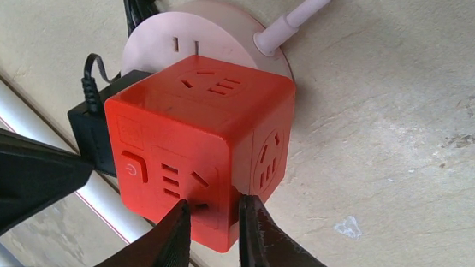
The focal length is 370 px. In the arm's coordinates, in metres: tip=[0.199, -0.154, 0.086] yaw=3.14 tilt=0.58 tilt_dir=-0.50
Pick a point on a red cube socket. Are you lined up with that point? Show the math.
Red cube socket: pixel (203, 132)
Where the gripper would land: (298, 118)
Error right in the picture ≈ -0.003 m
Error up in the picture ≈ 0.036 m (measured in the arm's xy plane; from this camera angle, the point appears below the landing spot)
Picture right, in the arm's axes = (cos(yaw), sin(yaw)) = (cos(3.14), sin(3.14)) = (-1.000, 0.002)
Picture up, in the arm's axes = (-sin(yaw), cos(yaw)) = (-0.002, -1.000)
Move = error right × picture right + error up × picture up = -0.003 × (-1.000, 0.002) + 0.036 × (-0.002, -1.000) = (0.003, -0.036) m
New position = tip + move = (0.199, -0.154) + (0.003, -0.036) = (0.202, -0.190) m
Length of the move = √(0.003² + (-0.036)²) = 0.036 m
Lined up (within 0.02 m)? 0.036 ≥ 0.02, so no
